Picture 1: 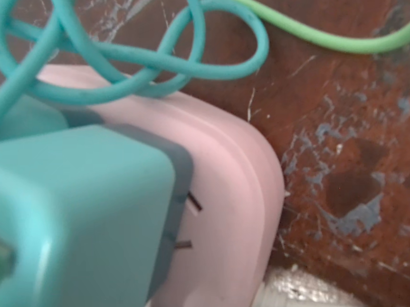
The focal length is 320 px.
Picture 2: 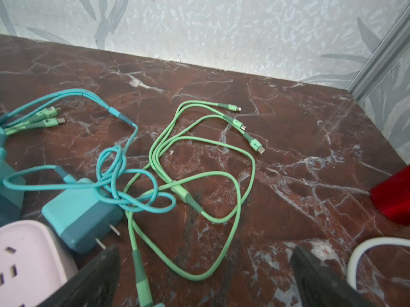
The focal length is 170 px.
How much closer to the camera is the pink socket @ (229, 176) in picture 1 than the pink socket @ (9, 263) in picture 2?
0.9in.
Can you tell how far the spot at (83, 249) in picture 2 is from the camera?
5.4in.
